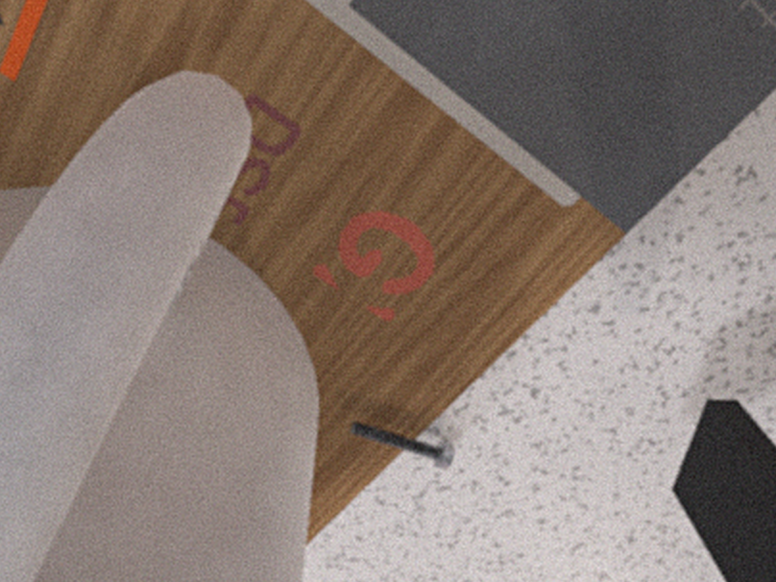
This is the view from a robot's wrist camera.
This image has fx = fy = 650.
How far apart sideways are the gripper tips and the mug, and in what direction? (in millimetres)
left: 29 millimetres
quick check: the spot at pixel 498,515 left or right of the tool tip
right
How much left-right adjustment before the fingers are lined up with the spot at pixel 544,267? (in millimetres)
right: 24 millimetres
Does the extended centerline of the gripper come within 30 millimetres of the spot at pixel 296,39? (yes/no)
no
